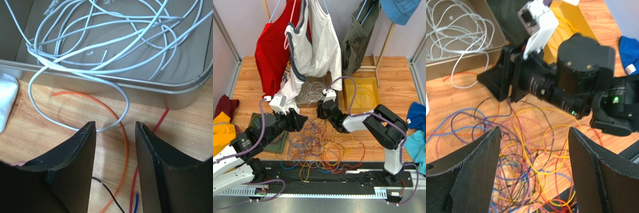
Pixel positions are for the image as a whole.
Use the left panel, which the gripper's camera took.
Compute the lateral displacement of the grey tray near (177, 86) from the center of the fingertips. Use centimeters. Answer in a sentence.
I'd say 3.4 centimetres to the right.
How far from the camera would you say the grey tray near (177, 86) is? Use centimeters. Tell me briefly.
About 10.2 centimetres.
